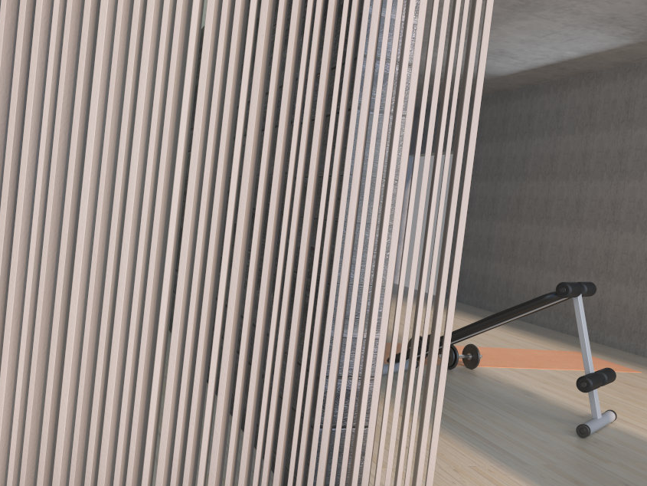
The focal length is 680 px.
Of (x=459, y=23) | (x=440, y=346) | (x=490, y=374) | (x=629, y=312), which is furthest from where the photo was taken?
(x=629, y=312)

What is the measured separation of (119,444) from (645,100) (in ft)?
21.1

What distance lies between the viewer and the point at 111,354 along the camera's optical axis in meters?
1.39

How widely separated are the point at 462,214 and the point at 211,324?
0.66 meters

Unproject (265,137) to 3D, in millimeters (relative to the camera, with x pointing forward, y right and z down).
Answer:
(1469, -126, -228)

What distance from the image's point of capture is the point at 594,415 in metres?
3.55

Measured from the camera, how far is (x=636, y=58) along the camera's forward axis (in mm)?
6517

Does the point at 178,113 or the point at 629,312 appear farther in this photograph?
the point at 629,312

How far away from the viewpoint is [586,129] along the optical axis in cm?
720

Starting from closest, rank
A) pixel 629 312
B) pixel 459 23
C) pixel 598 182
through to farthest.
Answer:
pixel 459 23
pixel 629 312
pixel 598 182

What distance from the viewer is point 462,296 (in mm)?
9052

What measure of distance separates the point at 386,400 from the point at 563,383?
3.41 meters

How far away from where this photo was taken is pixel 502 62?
7219 mm

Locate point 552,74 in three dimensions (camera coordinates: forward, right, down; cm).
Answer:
(750, 251, -184)

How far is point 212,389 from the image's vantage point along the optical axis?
147 centimetres

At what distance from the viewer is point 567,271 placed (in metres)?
7.27

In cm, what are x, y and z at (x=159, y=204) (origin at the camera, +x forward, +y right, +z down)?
(140, -34, -8)

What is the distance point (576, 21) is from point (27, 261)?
5.37m

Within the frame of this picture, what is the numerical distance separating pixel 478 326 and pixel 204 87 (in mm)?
2761

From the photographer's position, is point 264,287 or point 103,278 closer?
point 103,278

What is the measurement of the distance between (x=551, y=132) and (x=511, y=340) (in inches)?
107

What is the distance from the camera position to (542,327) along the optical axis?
7500 millimetres

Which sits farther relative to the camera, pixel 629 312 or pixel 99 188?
pixel 629 312
